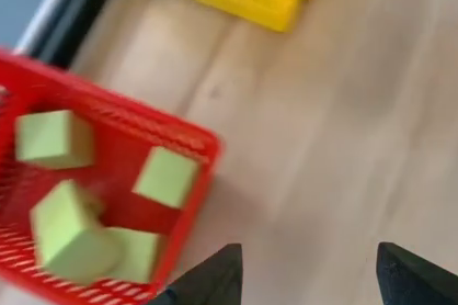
[request] Pretend the robot grabs the yellow-green block @ column 171, row 169 and brings it to the light yellow-green cube @ column 54, row 135. Does the gripper carry it left or right in the frame?
[reply] Left
[request] Would the fingertips overshoot the level of the light yellow-green cube @ column 54, row 135 were the gripper moved 8 cm forward along its axis?
[reply] No
[request] The gripper should steer clear of the light yellow-green cube @ column 54, row 135. Does that mean moving down or up in the image?
[reply] Down
[request] Does a forward translation of 19 cm carry the gripper's fingertips past the point level with the yellow-green block @ column 171, row 169?
[reply] Yes
